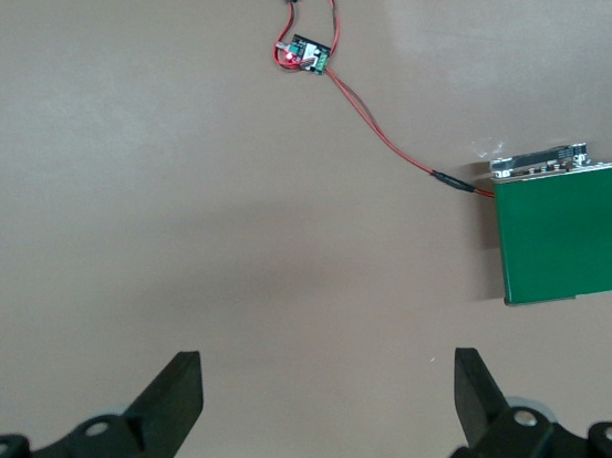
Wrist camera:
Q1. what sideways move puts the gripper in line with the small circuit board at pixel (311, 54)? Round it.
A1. left by 0.05 m

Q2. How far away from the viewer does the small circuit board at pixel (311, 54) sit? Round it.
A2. around 0.53 m

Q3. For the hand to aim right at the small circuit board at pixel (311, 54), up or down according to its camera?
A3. up

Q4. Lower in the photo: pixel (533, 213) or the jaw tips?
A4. the jaw tips

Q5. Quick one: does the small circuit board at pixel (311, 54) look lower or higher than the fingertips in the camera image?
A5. higher

